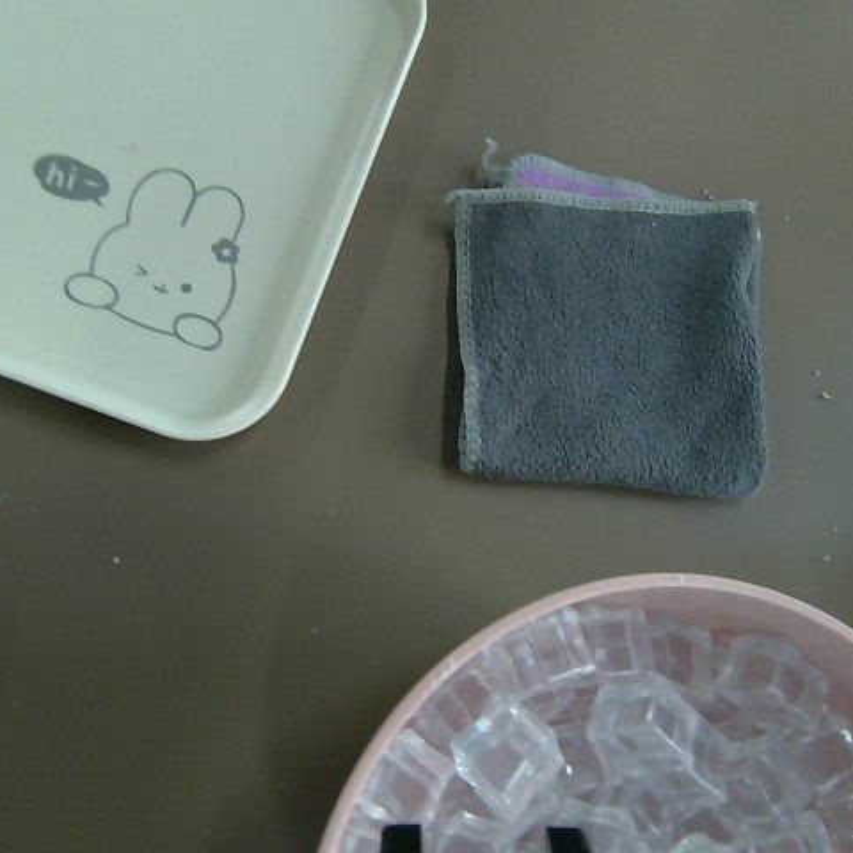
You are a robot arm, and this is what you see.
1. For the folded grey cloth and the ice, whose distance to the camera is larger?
folded grey cloth
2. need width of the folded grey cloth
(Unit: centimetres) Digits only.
12.2
